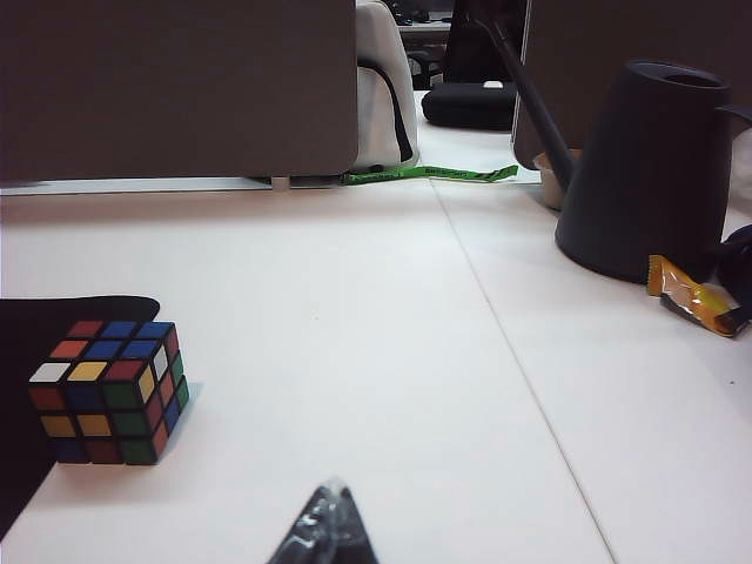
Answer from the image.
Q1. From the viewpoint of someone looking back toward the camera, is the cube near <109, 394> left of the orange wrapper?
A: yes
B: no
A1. B

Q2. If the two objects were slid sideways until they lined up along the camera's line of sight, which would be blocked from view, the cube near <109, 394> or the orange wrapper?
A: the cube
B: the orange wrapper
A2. B

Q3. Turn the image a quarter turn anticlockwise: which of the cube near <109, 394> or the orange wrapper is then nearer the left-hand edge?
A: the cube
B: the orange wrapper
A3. B

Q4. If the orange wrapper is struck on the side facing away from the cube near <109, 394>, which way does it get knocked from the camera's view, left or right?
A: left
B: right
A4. A

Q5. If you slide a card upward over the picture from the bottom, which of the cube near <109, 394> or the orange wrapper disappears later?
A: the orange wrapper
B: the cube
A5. A

